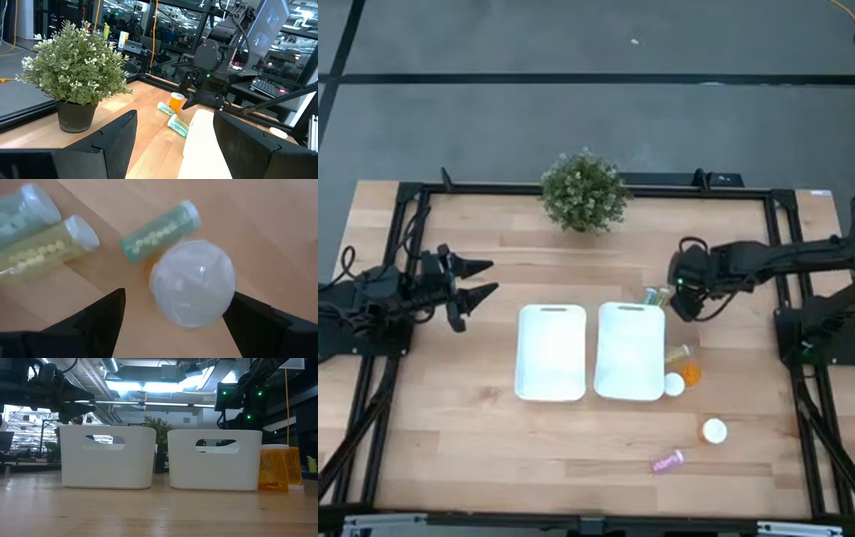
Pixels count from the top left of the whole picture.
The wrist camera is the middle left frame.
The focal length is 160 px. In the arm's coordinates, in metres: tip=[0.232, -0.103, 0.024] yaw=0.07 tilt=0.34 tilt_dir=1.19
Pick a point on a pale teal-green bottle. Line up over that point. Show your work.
Pale teal-green bottle: pixel (159, 231)
Where the gripper would land: (173, 296)
Offset right in the image ≈ -0.007 m
Offset up in the image ≈ 0.048 m
Image right, in the arm's axes = (cos(yaw), sin(yaw)) = (cos(0.07), sin(0.07)) = (0.998, 0.070)
Image up, in the arm's axes = (-sin(yaw), cos(yaw)) = (-0.070, 0.998)
Move = offset right × image right + offset up × image up = -0.007 × (0.998, 0.070) + 0.048 × (-0.070, 0.998) = (-0.010, 0.047) m
Goal = tip + move = (0.232, -0.103) + (-0.010, 0.047) = (0.222, -0.056) m
Distance to move = √((-0.010)² + 0.047²) = 0.048 m
Lined up before moving (within 0.02 m)? 0.048 ≥ 0.02, so no
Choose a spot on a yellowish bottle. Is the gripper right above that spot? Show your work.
Yellowish bottle: pixel (45, 253)
Where the gripper would land: (173, 296)
Offset right in the image ≈ -0.088 m
Offset up in the image ≈ 0.029 m
Image right, in the arm's axes = (cos(yaw), sin(yaw)) = (cos(0.07), sin(0.07)) = (0.998, 0.070)
Image up, in the arm's axes = (-sin(yaw), cos(yaw)) = (-0.070, 0.998)
Move = offset right × image right + offset up × image up = -0.088 × (0.998, 0.070) + 0.029 × (-0.070, 0.998) = (-0.090, 0.023) m
Goal = tip + move = (0.232, -0.103) + (-0.090, 0.023) = (0.142, -0.080) m
Distance to move = √((-0.090)² + 0.023²) = 0.093 m
Lined up (within 0.02 m)? 0.093 ≥ 0.02, so no
